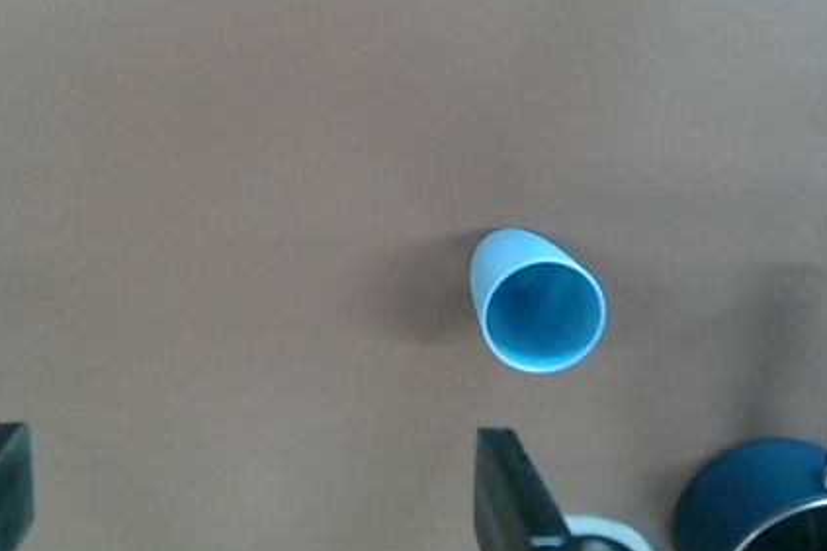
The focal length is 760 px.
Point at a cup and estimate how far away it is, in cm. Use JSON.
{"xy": [538, 303], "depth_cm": 55.2}
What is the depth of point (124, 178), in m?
0.575
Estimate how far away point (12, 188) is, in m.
0.580
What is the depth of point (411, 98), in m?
0.556
